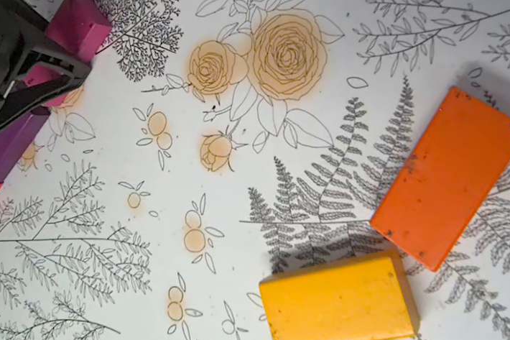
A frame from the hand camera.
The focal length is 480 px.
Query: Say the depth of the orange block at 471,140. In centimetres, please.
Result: approx. 17.8 cm
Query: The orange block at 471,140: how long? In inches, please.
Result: approx. 2.3 in
